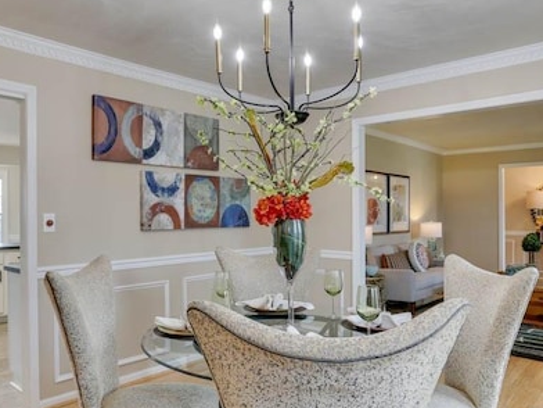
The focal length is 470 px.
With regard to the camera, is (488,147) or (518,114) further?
(488,147)

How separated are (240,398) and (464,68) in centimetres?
327

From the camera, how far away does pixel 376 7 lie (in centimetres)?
261

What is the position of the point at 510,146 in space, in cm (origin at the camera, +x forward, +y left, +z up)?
(793, -391, 94)

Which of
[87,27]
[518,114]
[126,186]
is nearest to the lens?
[87,27]

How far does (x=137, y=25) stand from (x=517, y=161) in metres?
7.06

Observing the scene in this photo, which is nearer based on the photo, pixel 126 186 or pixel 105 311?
pixel 105 311

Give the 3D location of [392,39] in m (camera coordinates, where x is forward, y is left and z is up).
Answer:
(3.10, -0.78, 1.06)

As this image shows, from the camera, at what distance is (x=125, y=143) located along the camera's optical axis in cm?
345

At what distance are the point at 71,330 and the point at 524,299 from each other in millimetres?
1692

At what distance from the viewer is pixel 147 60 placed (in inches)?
134

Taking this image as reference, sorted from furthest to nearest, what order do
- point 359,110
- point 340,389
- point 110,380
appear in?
point 359,110
point 110,380
point 340,389

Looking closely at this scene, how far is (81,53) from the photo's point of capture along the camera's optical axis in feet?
10.4

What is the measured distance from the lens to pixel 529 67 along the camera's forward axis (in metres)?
3.33

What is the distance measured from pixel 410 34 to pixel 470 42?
468 mm

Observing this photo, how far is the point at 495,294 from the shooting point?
2059 mm

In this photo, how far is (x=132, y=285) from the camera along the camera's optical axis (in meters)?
3.46

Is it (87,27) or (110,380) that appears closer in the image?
(110,380)

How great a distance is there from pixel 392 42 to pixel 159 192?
2012 millimetres

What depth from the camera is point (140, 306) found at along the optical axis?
350 centimetres

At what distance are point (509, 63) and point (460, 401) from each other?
2.48m

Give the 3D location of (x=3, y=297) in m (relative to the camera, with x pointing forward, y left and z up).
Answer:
(5.20, 3.11, -1.08)

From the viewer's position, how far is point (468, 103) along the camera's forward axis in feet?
11.7
